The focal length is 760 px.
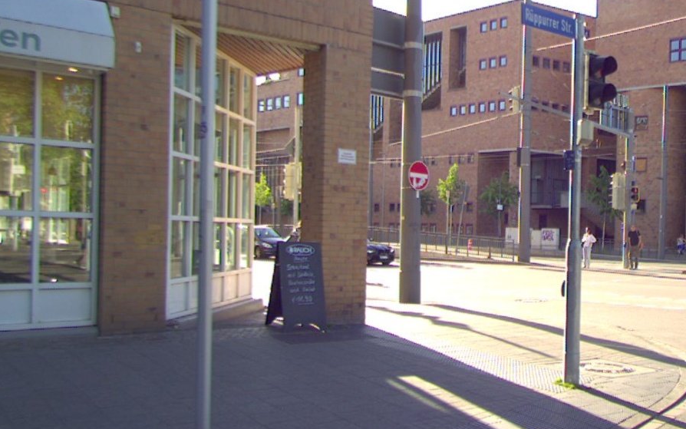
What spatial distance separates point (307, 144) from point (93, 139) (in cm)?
297

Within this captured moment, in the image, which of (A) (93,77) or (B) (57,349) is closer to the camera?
(B) (57,349)

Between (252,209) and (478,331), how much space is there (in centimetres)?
468

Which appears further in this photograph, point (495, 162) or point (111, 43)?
point (495, 162)

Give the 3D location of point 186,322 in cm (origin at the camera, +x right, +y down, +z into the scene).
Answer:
(-194, 134, 1026)

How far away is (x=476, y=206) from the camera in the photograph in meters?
68.7

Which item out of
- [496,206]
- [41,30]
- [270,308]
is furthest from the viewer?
[496,206]

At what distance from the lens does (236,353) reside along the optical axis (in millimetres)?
8434

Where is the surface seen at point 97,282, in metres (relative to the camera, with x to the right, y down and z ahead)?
(-2.83, 0.79, 9.66)

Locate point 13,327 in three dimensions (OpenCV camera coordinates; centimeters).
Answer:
(-356, 121, 918)

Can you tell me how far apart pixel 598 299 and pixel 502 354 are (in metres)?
8.90

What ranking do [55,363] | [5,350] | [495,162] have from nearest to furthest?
[55,363]
[5,350]
[495,162]

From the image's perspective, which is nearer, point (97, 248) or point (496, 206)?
point (97, 248)

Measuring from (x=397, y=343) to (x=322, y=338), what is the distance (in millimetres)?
933

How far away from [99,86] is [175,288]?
257 cm

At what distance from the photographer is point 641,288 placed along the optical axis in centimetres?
1942

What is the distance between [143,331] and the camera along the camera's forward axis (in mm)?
9611

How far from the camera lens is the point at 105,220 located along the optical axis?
9.52 meters

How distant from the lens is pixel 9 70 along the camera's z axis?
30.6ft

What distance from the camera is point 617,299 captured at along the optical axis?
16.5m

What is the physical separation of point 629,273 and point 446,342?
1778 centimetres

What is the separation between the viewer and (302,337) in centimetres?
969

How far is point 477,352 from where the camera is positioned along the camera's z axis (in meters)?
8.78
